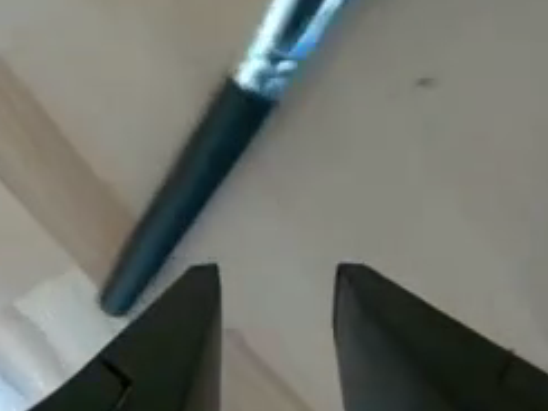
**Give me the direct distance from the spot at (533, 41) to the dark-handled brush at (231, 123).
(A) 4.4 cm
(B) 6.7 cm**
B

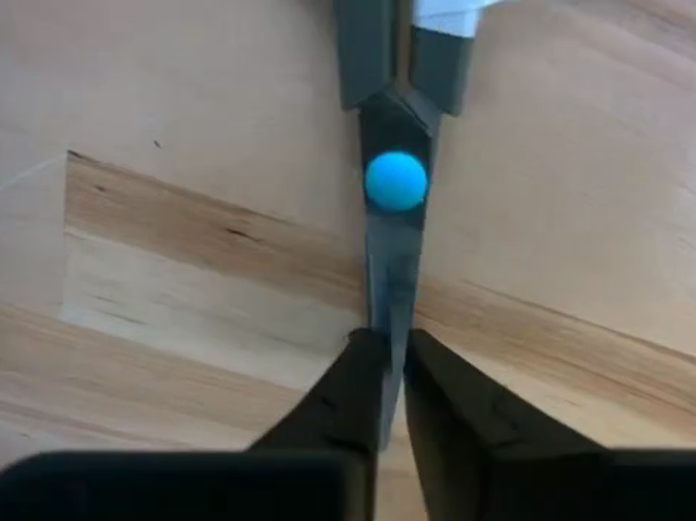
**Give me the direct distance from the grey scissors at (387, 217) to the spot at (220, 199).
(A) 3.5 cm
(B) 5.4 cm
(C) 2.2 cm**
A

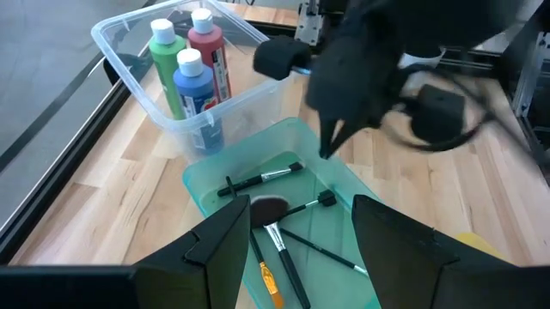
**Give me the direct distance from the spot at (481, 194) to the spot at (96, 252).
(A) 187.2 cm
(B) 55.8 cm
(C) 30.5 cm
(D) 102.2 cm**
B

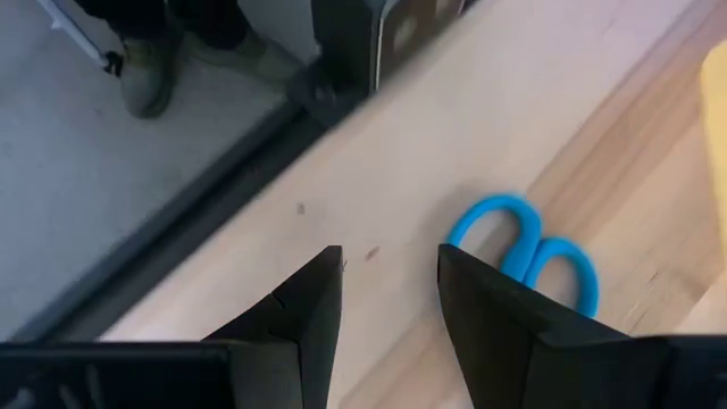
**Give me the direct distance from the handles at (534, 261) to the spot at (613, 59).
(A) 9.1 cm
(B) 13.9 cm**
A

